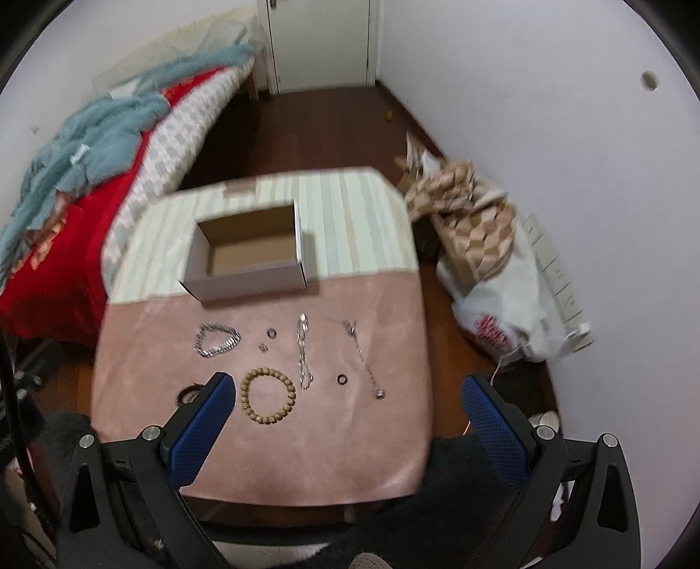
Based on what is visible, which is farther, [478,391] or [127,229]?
[127,229]

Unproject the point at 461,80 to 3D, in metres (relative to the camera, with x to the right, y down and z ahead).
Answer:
(0.496, -0.950, 0.816)

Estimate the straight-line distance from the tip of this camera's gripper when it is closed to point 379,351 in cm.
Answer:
24.1

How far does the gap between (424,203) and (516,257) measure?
13.67 inches

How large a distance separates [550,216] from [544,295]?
9.62 inches

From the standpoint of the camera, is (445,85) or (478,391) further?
(445,85)

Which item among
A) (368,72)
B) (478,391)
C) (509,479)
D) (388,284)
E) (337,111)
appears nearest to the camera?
(509,479)

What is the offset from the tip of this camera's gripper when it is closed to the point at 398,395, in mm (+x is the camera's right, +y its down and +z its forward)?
(65, 93, 207)

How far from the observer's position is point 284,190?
512 mm

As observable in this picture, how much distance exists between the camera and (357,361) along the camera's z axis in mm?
357

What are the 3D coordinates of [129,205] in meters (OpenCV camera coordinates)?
(-0.549, -0.230, 0.484)

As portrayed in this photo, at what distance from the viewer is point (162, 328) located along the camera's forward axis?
1.219 ft

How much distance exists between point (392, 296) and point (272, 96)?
232.8cm

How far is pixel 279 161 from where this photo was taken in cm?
129.0

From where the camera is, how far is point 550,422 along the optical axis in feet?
1.89

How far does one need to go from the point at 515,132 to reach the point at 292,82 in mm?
2029

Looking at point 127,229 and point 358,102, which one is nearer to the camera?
point 127,229

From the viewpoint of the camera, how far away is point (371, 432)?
0.31 m

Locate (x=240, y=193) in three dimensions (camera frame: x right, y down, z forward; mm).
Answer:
(-228, -221, 513)

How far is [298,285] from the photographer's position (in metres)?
0.40

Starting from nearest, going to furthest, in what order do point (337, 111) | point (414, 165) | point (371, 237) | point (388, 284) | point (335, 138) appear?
point (388, 284), point (371, 237), point (414, 165), point (335, 138), point (337, 111)

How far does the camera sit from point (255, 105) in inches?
67.50

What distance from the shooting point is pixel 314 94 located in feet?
5.82

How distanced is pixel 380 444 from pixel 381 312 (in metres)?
0.18

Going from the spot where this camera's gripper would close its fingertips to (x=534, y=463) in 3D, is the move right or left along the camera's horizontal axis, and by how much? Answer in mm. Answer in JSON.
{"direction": "right", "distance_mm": 54}

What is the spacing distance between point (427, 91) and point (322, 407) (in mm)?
1606

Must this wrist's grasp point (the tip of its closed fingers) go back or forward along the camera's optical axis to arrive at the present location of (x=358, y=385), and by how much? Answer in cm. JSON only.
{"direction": "forward", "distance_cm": 21.3}
